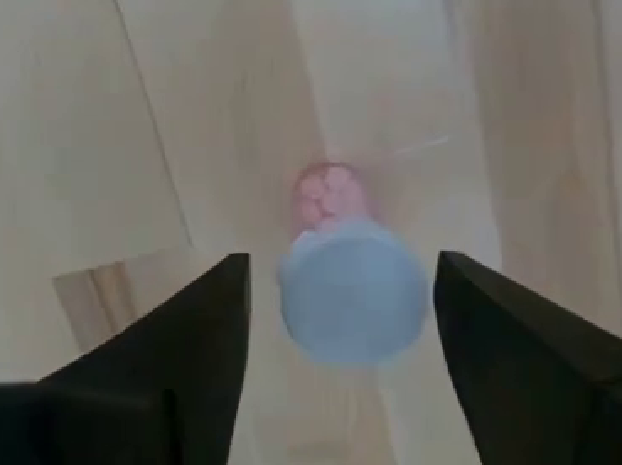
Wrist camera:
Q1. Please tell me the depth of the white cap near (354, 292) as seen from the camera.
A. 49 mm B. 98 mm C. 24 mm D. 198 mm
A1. B. 98 mm

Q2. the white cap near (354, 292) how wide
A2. 27 mm

